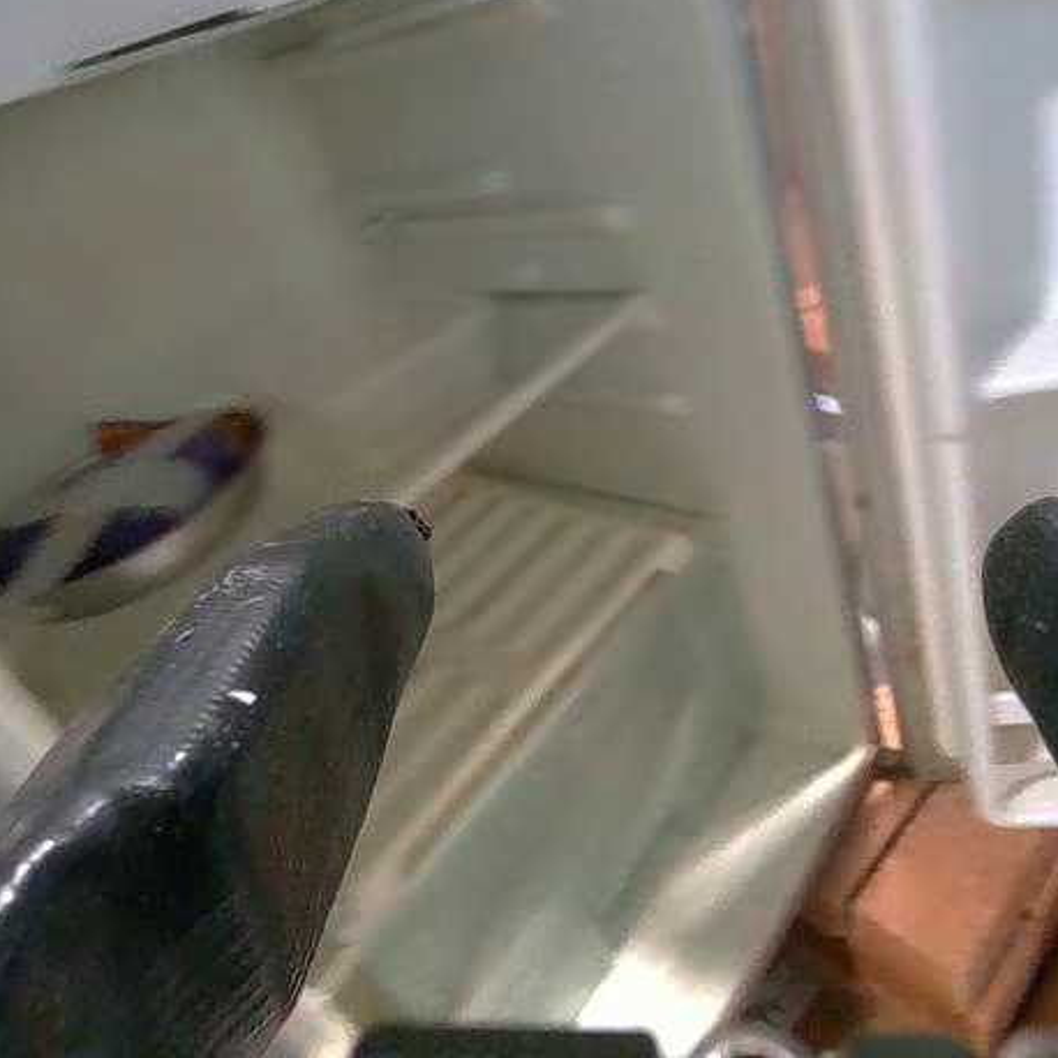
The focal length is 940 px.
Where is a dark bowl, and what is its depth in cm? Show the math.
Pixel: (112, 504)
Endpoints: (26, 606), (242, 407)
Size in pixels = √((242 − 26)² + (606 − 407)²) = 294 px
Actual size ≈ 13.2 cm
Distance from the camera = focal length × actual size ÷ size in pixels = 940 × 13.2 ÷ 294 = 42.2 cm
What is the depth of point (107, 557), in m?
0.42
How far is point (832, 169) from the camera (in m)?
0.43
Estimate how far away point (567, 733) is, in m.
0.58
